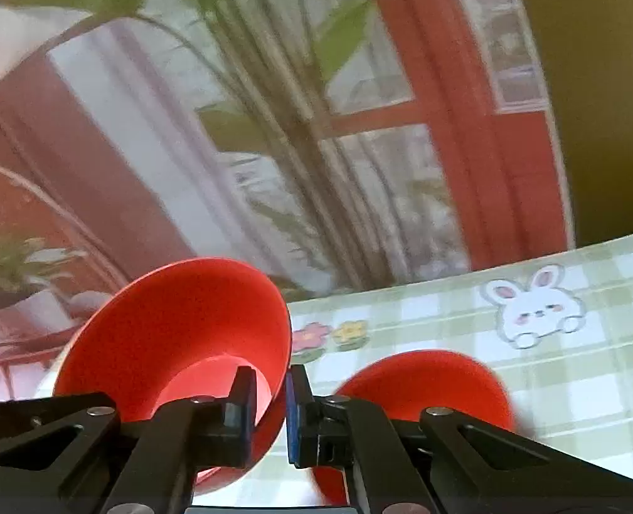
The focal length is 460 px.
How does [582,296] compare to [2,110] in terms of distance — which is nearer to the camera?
[582,296]

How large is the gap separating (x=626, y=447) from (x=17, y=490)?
301mm

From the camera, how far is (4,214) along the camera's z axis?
506mm

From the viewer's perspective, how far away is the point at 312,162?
430mm

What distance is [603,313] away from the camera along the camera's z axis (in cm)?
31.5

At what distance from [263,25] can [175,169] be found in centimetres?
17.8

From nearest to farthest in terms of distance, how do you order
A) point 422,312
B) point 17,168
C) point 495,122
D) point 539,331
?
point 539,331
point 495,122
point 422,312
point 17,168

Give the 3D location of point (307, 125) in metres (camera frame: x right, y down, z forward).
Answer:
(-0.007, -0.116, 0.406)

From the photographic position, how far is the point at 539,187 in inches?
15.32

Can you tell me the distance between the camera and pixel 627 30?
0.31 metres

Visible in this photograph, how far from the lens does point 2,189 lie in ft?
1.57

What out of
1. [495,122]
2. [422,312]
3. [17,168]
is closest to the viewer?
[495,122]

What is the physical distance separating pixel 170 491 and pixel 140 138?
17.01 inches

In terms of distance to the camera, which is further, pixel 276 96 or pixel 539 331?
pixel 276 96

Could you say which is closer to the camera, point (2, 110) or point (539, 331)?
point (539, 331)

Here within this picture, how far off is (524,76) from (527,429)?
265mm

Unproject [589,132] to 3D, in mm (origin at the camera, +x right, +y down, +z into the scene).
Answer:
(257, -116, 377)

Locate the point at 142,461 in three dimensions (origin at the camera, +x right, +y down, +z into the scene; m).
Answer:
(-0.027, 0.032, 0.066)

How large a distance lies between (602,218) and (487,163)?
0.15m

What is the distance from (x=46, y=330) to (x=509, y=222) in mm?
678

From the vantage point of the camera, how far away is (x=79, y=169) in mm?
460

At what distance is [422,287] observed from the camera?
44.2cm

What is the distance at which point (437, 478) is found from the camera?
73 millimetres
